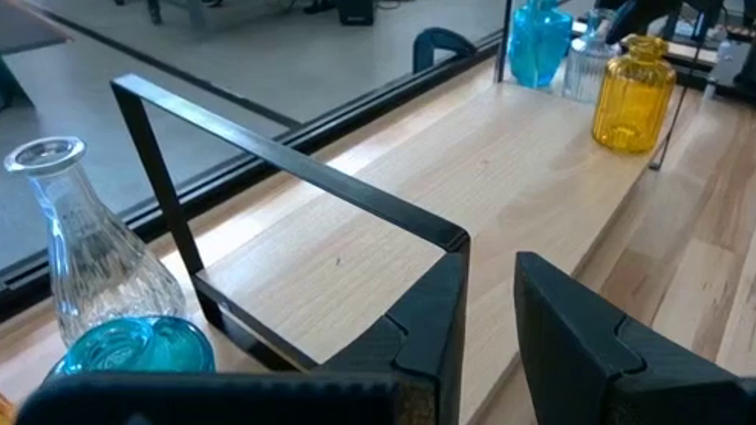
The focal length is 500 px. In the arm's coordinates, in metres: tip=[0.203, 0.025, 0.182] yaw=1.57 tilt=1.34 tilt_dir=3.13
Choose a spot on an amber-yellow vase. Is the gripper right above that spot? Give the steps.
Amber-yellow vase: pixel (638, 78)
Where the gripper would land: below the image
Error right in the image ≈ 0.157 m
Error up in the image ≈ 0.335 m
Image right, in the arm's axes = (cos(yaw), sin(yaw)) = (cos(1.57), sin(1.57)) = (0.001, 1.000)
Image up, in the arm's axes = (-sin(yaw), cos(yaw)) = (-1.000, 0.001)
Move = error right × image right + error up × image up = 0.157 × (0.001, 1.000) + 0.335 × (-1.000, 0.001) = (-0.335, 0.157) m
Goal = tip + move = (0.203, 0.025) + (-0.335, 0.157) = (-0.132, 0.182) m
Length of the move = √((-0.335)² + 0.157²) = 0.370 m
Lined up (within 0.02 m)? 0.370 ≥ 0.02, so no
